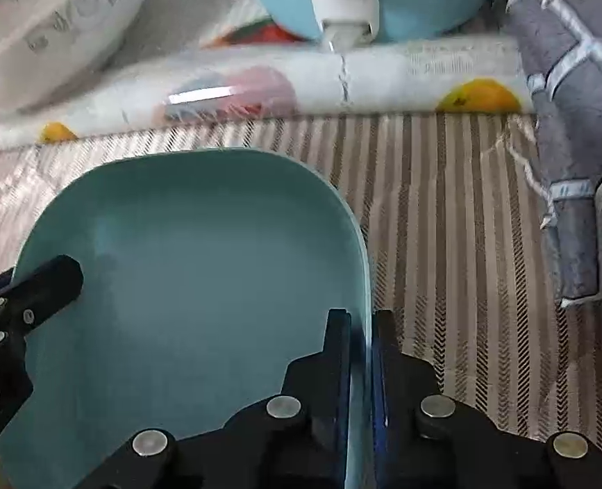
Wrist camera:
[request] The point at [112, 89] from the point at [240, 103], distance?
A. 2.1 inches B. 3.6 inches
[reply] B
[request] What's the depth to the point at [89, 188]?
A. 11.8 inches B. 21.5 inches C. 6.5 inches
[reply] C
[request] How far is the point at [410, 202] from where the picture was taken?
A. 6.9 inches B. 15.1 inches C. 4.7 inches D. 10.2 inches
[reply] A
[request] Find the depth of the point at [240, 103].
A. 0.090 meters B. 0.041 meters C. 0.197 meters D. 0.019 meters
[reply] C
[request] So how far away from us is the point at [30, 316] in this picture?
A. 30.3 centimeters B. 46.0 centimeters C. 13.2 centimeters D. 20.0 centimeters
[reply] C
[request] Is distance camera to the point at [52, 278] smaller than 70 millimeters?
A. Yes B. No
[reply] B
